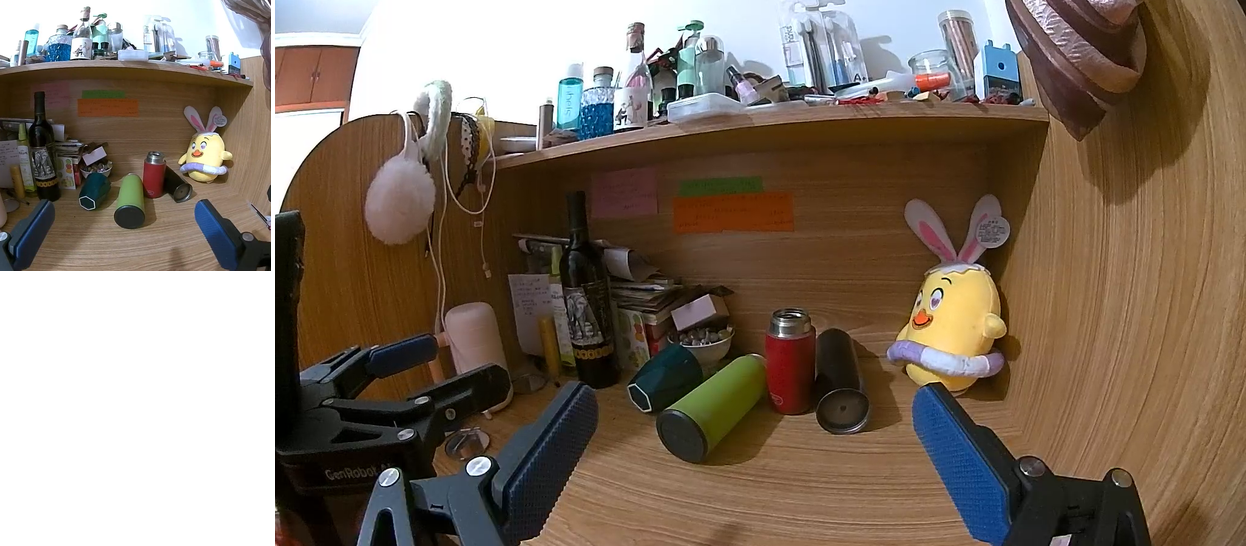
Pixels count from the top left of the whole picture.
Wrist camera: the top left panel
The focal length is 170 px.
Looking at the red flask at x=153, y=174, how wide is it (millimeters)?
58 millimeters
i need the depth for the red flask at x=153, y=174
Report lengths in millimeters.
445 millimeters
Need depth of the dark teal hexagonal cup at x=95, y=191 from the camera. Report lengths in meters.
0.400 meters
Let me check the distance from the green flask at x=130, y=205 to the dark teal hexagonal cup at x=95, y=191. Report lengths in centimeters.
10.9 centimeters
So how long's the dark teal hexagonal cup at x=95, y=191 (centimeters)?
10.3 centimeters
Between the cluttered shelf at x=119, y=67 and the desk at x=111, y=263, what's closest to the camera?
the desk
